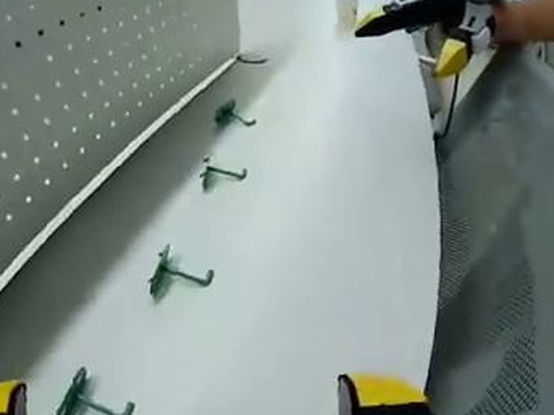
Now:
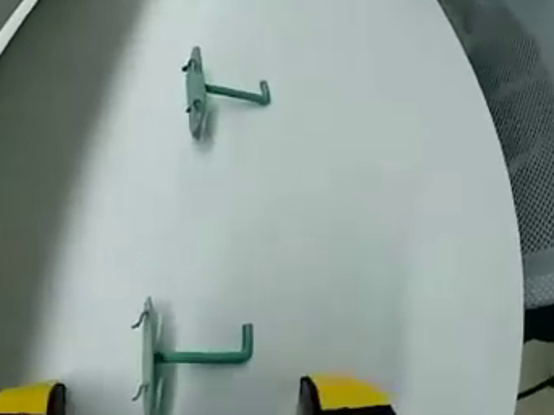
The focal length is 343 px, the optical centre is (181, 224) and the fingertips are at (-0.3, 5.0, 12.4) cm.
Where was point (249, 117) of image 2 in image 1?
[192, 291]
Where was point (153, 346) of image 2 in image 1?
[77, 390]
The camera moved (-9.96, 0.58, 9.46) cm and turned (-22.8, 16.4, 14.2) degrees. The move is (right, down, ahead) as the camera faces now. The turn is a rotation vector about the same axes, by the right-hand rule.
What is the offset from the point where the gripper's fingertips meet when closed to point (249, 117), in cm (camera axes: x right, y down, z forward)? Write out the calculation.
In image 1: (192, 291)
Lens distortion: small
With the camera's turn undone = (192, 291) rotated by (22.8, -16.4, -14.2) degrees = (91, 161)
Shift in x = 91 − 249 = -158 px
Pixels from centre = 91 − 181 = -90 px
Depth = (focal length × move right − pixels from centre × move ahead) ÷ shift = (343 × (-9.96) − (-90) × 9.46) ÷ (-158) = (-3416.28 − (-851.4)) ÷ (-158) = -2564.88 ÷ (-158) = 16.2 cm
Right of the camera ≈ 3.4 cm
Down from the camera ≈ -5.4 cm
Offset = (right, down, depth) − fingertips = (3.4, -5.4, 16.2) − (-0.3, 5.0, 12.4) = (3.7, -10.4, 3.8) cm
Between the fingers? no
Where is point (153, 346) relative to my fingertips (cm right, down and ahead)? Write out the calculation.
In image 1: (77, 390)
Lens distortion: significant, but it mostly cancels in the depth
With the camera's turn undone = (77, 390) rotated by (22.8, -16.4, -14.2) degrees = (7, 284)
Shift in x = 7 − 153 = -146 px
Pixels from centre = 7 − 181 = -174 px
Depth = (focal length × move right − pixels from centre × move ahead) ÷ shift = (343 × (-9.96) − (-174) × 9.46) ÷ (-146) = (-3416.28 − (-1646.04)) ÷ (-146) = -1770.24 ÷ (-146) = 12.1 cm
Right of the camera ≈ -1.0 cm
Down from the camera ≈ 4.5 cm
Offset = (right, down, depth) − fingertips = (-1.0, 4.5, 12.1) − (-0.3, 5.0, 12.4) = (-0.7, -0.5, -0.3) cm
Between the fingers? yes
